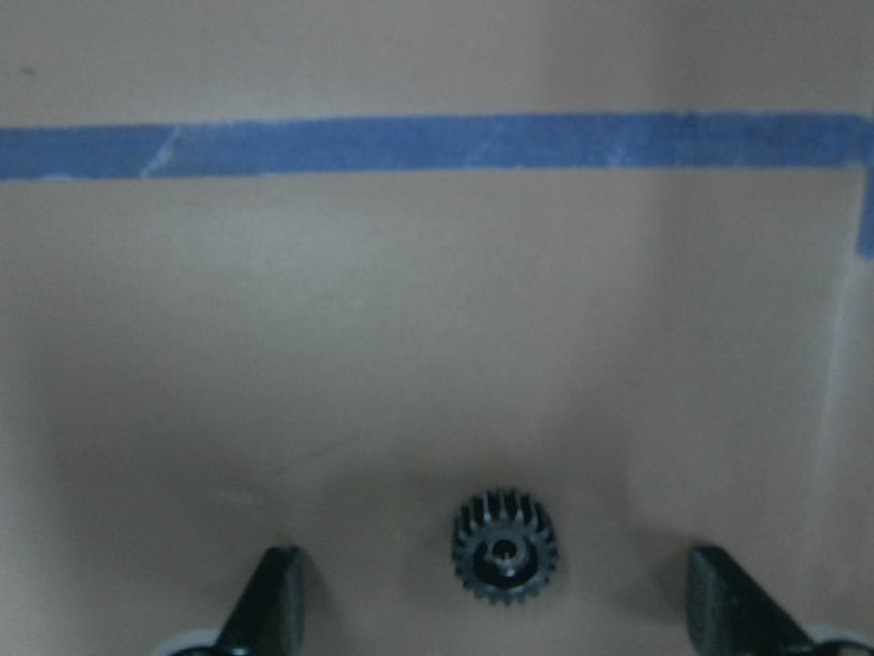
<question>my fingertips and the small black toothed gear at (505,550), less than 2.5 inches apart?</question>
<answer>yes</answer>
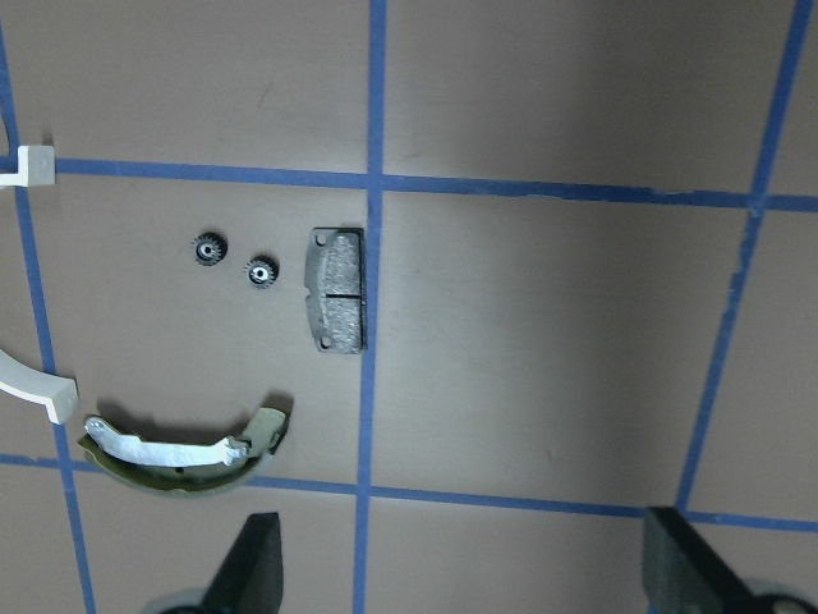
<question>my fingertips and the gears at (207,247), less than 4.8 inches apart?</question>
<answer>no</answer>
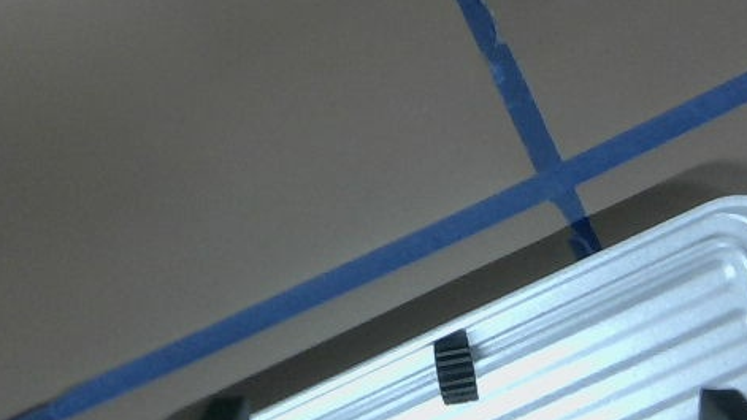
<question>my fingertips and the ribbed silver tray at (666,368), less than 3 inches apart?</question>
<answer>no</answer>
